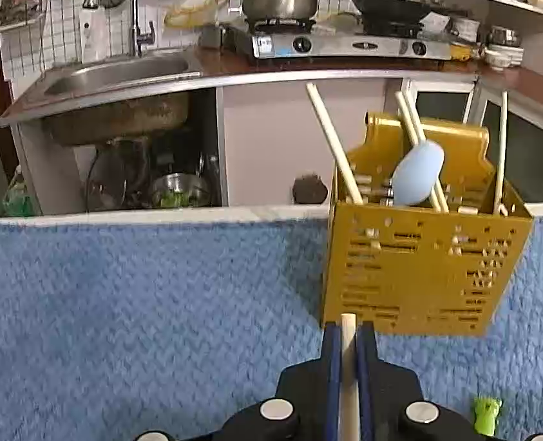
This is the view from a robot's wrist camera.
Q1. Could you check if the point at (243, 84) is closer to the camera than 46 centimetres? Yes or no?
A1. no

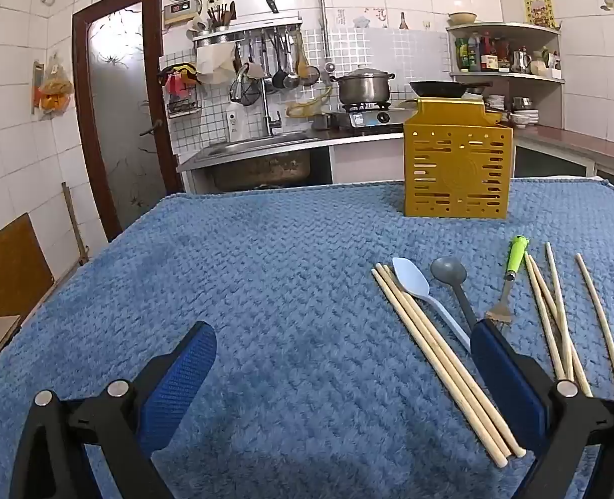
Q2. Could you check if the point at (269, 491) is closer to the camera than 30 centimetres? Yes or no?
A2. yes

